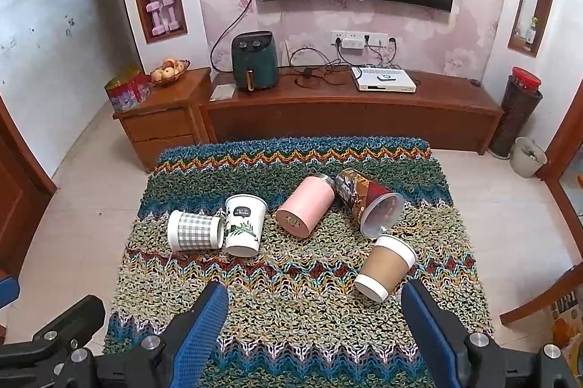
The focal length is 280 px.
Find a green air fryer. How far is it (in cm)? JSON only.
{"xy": [255, 68], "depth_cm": 123.4}
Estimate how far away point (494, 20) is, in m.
1.170
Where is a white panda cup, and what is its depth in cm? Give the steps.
Pixel: (245, 210)
Opposite edges: (245, 257), (246, 194)
Size in pixels = √((246 - 245)² + (257 - 194)²) = 63 px
Actual size ≈ 10.0 cm
Distance = focal length · actual size / size in pixels = 280 · 10.0 / 63 = 44.4 cm
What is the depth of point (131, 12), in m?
1.002
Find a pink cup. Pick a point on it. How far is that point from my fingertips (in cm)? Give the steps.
Where the fingertips would meet: at (318, 286), depth ≈ 12.9 cm
Pink cup: at (302, 210), depth ≈ 43.6 cm
Ahead = object depth - fingertip depth = 43.6 - 12.9 = 30.7 cm
Right of the fingertips ≈ -2.2 cm
Down from the fingertips ≈ -3.6 cm
Distance = √(ahead² + right² + down²) = √(30.7² + (-2.2)² + (-3.6)²) = 31.0 cm
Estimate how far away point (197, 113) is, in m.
1.272
